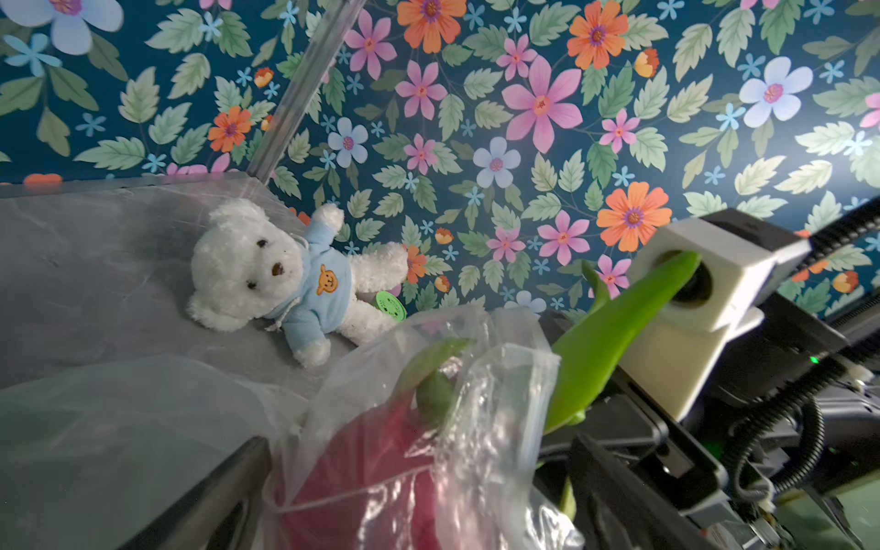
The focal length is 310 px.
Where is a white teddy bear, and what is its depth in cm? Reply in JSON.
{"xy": [267, 273], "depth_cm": 35.2}
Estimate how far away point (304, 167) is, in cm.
67.1
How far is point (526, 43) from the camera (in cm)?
52.3
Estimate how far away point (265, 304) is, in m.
0.368
